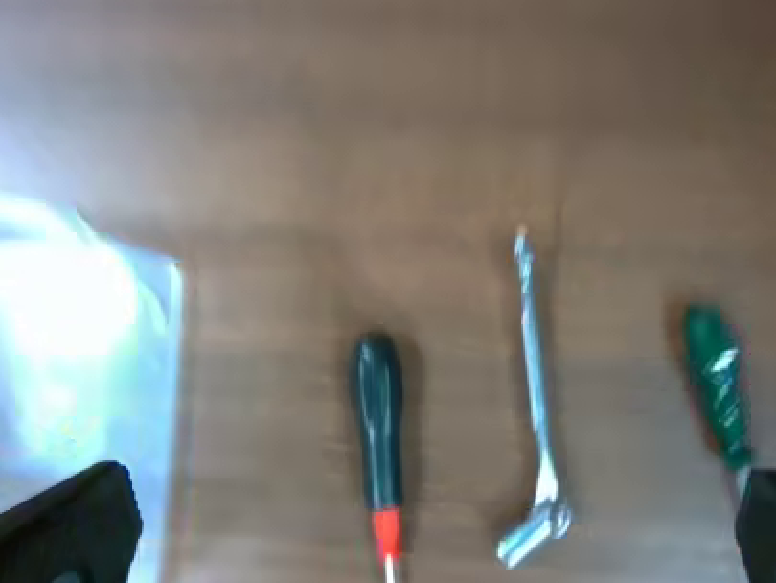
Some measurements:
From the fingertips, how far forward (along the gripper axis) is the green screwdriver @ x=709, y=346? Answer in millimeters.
About 164 millimeters.
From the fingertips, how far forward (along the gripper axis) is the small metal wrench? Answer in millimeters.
About 135 millimeters.
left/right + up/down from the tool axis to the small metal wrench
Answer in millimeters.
Right 49 millimeters / down 148 millimeters.
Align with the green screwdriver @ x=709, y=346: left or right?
Right.
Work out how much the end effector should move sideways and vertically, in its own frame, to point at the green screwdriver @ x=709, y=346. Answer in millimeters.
Right 119 millimeters / down 74 millimeters.
